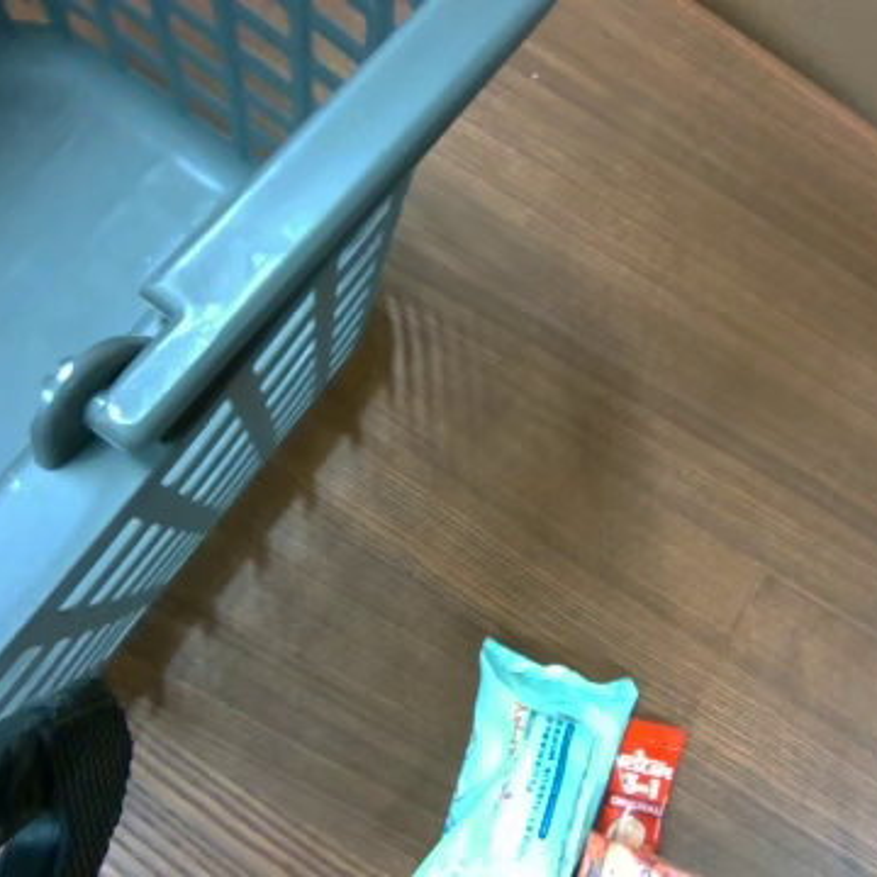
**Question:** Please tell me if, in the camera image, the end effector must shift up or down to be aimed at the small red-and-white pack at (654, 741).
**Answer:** Down.

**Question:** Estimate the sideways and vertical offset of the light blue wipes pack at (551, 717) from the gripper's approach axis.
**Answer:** Right by 0.5 inches and down by 8.2 inches.

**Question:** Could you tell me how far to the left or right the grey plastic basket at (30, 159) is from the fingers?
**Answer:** Left by 9.1 inches.

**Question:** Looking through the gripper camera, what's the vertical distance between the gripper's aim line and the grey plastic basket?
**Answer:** Up by 1.1 inches.

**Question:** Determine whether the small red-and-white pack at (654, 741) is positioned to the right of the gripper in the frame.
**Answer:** Yep.

